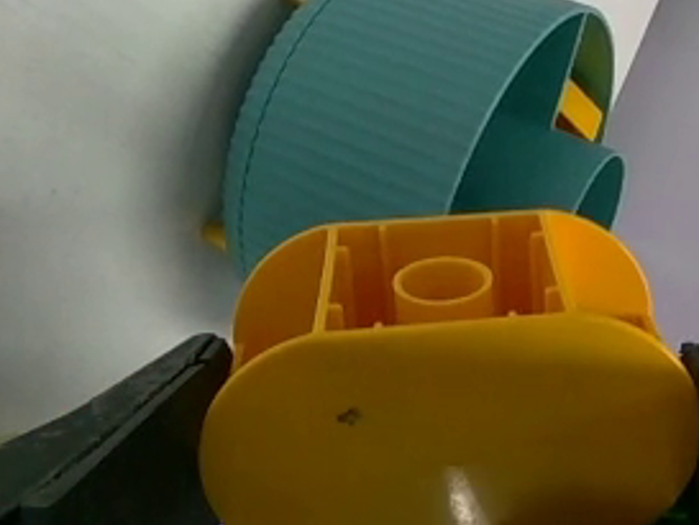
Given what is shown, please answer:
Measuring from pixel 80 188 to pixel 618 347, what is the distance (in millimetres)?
221

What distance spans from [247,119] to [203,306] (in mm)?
89

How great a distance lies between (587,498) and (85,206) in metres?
0.221

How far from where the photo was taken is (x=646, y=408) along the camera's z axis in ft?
0.387

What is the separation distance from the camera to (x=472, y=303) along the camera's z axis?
4.91 inches

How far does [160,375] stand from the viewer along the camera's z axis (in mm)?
130

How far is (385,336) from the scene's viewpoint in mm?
115

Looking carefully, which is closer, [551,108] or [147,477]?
[147,477]

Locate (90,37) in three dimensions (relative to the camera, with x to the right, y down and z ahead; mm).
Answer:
(-70, -62, 286)

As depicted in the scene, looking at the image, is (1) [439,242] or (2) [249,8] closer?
(1) [439,242]

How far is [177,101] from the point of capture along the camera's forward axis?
1.069ft

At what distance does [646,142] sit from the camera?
80.3 cm

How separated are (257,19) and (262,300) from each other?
220mm

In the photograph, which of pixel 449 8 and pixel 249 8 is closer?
pixel 449 8

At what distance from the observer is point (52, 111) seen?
0.933 feet

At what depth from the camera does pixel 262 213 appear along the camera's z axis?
1.050 ft

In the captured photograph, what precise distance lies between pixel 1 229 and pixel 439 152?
4.78 inches

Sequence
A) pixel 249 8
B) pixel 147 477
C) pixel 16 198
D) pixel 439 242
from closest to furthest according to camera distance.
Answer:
pixel 147 477 < pixel 439 242 < pixel 16 198 < pixel 249 8

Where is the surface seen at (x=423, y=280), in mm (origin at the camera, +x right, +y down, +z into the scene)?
(10, 2, 135)

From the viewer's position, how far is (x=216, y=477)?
0.408 ft

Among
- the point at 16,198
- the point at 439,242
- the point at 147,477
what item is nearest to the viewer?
the point at 147,477

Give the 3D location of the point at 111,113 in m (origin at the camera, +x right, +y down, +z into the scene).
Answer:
(-0.068, -0.043, 0.304)

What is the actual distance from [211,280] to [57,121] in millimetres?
108
